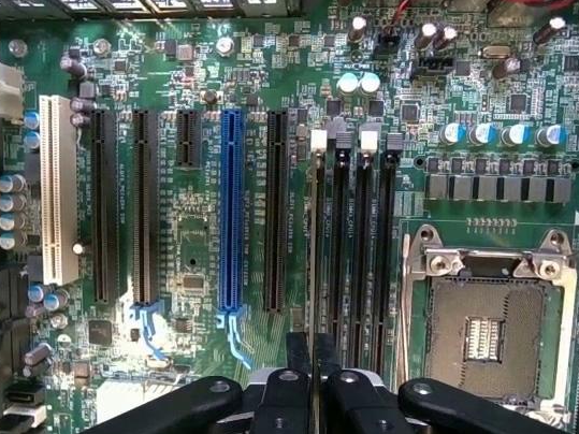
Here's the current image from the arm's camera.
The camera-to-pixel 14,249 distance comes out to 8 inches.
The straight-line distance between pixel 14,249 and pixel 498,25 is 10 inches.
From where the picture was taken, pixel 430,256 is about 7 inches away.
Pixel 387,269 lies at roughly 7 inches from the camera.
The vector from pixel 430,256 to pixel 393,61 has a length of 3 inches.
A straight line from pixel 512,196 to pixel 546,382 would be 3 inches long.
